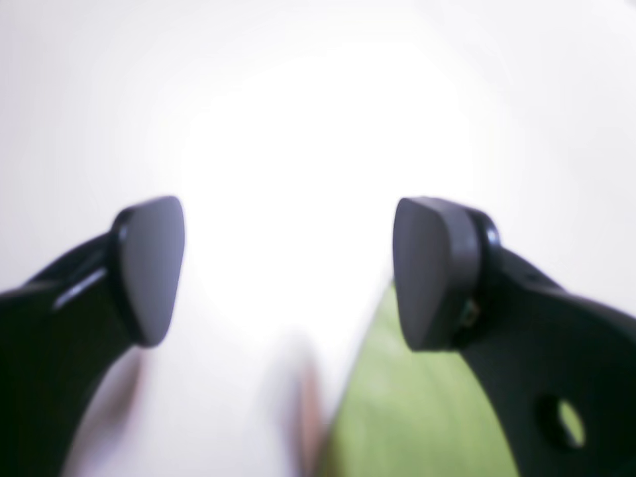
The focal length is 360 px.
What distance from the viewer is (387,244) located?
0.688ft

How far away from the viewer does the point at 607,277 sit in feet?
0.746

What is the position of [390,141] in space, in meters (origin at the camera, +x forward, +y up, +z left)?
(0.242, 0.064, -0.047)

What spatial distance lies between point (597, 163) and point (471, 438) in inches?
8.15

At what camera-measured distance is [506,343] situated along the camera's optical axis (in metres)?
0.074

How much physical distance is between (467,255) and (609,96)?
1.014ft

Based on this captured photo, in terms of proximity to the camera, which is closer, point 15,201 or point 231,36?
point 15,201

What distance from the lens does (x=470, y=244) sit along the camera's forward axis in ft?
0.245

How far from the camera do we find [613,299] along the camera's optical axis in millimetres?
223

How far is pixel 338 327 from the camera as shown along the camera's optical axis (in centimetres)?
18.6

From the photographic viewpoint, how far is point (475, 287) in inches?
2.97

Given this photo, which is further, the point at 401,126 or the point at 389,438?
the point at 401,126

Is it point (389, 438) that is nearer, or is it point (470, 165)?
point (389, 438)

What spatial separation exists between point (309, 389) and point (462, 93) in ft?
0.751

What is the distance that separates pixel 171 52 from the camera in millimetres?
249

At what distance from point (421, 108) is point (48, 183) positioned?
24.0 centimetres

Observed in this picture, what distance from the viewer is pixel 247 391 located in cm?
16.6

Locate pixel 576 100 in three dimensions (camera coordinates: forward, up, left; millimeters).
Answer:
(282, 103, -192)

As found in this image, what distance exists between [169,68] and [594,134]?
304 millimetres

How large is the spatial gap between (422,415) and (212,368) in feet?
0.339

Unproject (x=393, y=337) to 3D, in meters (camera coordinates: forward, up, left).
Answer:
(0.189, -0.051, -0.039)
